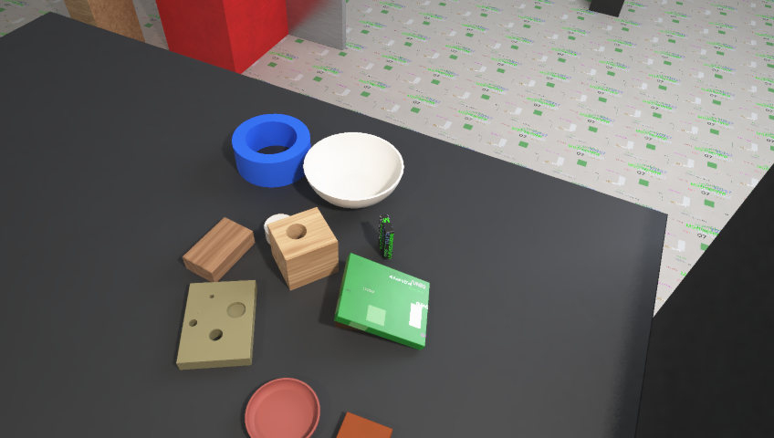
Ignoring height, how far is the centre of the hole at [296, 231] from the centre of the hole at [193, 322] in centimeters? Roughly 15.3 centimeters.
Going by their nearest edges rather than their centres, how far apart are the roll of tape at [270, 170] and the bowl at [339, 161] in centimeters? Roughly 0.9 centimeters.
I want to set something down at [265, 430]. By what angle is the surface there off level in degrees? Roughly 0°.
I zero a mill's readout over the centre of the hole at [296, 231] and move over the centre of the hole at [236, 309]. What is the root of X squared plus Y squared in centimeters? Roughly 10.8 centimeters.
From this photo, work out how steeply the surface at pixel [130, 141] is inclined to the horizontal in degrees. Roughly 0°.
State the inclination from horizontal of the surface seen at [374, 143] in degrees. Roughly 72°.
